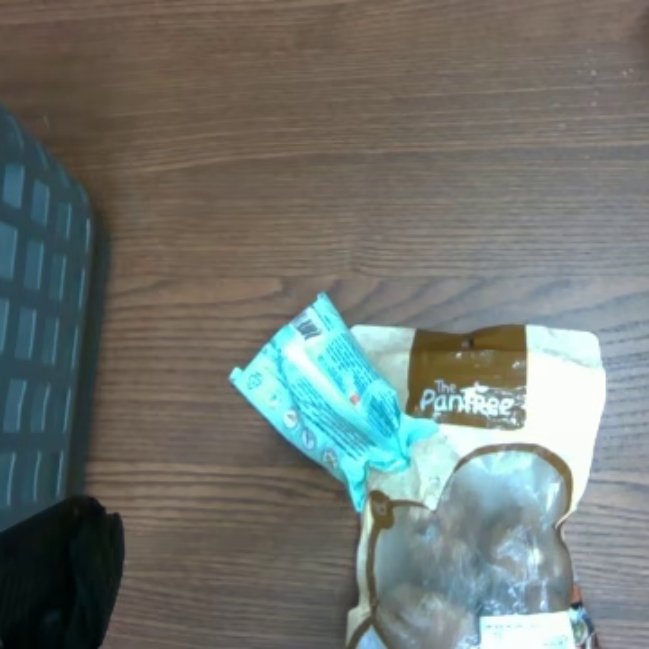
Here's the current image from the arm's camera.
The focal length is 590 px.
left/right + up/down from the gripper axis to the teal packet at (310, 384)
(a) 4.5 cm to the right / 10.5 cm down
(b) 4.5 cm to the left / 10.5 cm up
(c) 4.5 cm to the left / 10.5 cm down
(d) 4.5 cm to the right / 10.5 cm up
c

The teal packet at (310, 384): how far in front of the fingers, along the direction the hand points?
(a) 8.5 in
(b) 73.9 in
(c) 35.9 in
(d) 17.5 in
a

